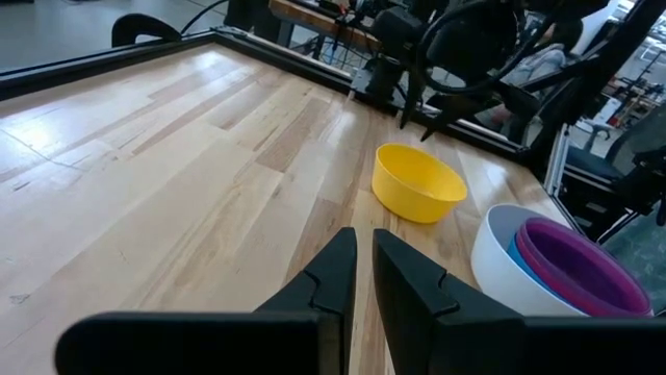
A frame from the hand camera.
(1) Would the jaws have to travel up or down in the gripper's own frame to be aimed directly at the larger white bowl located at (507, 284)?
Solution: Down
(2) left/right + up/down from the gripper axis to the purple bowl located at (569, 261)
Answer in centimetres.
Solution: Right 24.6 centimetres / down 14.3 centimetres
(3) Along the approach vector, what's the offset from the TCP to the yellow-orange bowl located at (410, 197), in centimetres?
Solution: Approx. 25.6 centimetres
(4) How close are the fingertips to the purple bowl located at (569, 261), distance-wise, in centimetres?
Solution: Approx. 36.1 centimetres
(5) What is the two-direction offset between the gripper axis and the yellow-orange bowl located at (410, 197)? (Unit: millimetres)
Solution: Right 72 millimetres / down 80 millimetres
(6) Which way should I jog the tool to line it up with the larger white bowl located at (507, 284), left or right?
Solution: Right
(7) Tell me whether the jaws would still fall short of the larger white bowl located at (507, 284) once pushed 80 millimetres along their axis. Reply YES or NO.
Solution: YES
